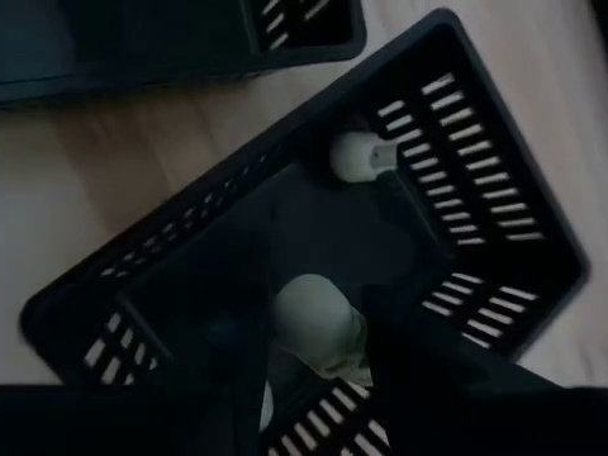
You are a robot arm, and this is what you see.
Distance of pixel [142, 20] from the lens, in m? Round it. 0.15m
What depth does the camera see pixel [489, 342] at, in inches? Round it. 6in
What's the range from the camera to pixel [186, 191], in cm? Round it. 10cm
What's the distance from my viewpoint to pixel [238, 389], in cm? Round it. 7cm
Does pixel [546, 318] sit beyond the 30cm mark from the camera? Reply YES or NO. NO
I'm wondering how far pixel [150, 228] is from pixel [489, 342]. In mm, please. 126mm
